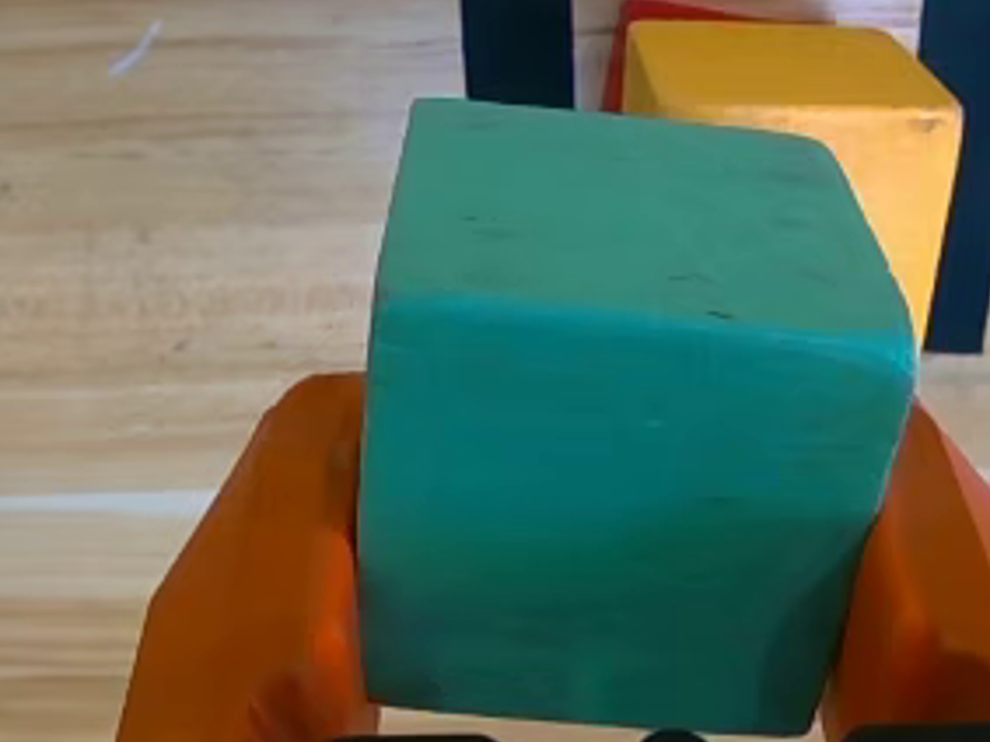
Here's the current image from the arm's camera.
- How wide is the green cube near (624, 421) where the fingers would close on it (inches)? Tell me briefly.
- Best guess: 1.6 in.
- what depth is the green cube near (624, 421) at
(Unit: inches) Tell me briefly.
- It's 4.2 in away.
